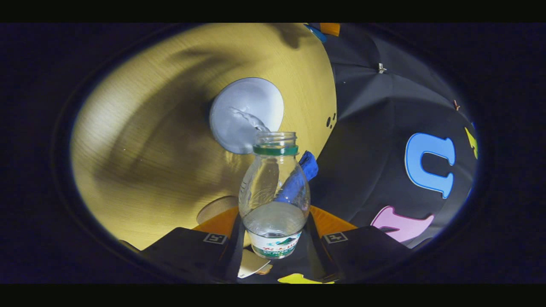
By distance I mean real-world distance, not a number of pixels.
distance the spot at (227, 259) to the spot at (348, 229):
8.8 centimeters
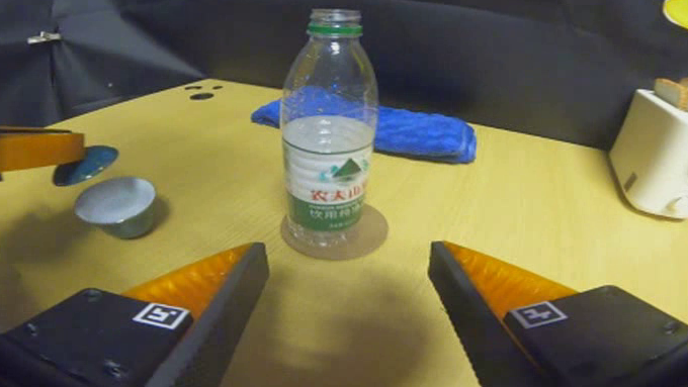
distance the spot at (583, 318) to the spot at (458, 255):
6.9 centimeters
